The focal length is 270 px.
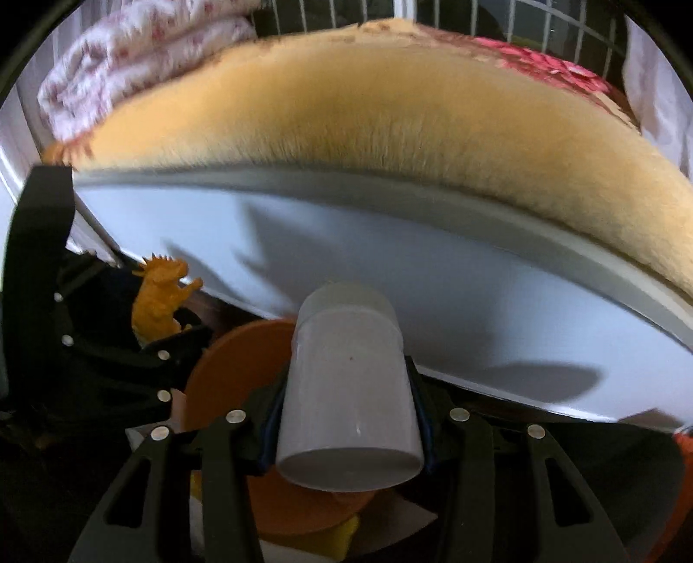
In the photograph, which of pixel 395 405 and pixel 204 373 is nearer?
pixel 395 405

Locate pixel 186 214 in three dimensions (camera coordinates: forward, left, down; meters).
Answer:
(0.288, 0.212, -0.112)

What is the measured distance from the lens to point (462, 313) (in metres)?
0.251

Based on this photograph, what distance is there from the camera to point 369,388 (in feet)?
0.262

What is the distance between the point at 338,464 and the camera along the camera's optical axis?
7.1cm

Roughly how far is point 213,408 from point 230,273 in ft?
0.702

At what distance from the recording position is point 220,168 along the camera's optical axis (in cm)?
14.8

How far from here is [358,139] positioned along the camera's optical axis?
0.105 metres

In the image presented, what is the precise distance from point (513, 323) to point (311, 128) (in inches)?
9.36

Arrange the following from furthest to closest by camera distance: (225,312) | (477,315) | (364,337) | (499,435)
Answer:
(225,312)
(477,315)
(364,337)
(499,435)

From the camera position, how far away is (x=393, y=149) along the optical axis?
10.3 centimetres

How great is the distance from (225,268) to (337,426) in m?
0.379

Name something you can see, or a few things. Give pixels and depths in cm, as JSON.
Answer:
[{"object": "jar", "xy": [347, 390], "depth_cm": 7.9}]

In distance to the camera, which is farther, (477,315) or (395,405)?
(477,315)

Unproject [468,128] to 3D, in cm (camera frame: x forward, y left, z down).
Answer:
(8.5, -4.9, -7.1)

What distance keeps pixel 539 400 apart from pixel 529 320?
0.275 m

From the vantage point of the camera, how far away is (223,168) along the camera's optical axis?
14.8 cm

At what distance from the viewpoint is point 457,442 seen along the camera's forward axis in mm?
68
